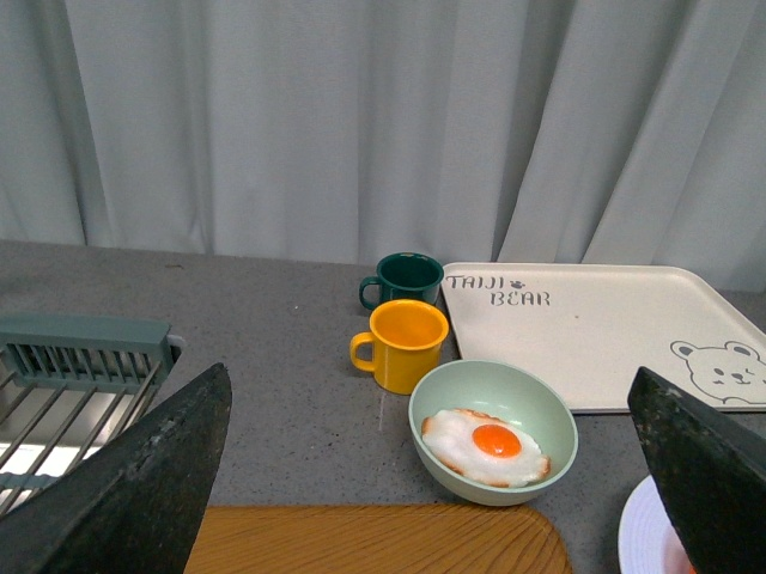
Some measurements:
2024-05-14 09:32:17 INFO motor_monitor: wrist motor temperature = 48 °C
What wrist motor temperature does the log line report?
The log reports a wrist motor temperature of 48 °C.

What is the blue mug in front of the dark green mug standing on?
That mug is yellow, not blue; it's on the grey tabletop.

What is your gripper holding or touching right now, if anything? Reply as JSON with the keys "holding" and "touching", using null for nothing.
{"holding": null, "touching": null}

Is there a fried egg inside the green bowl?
Yes, there is.

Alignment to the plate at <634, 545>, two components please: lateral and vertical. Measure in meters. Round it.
Right by 0.16 m; down by 0.25 m.

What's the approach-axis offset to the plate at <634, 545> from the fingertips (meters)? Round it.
0.12 m.

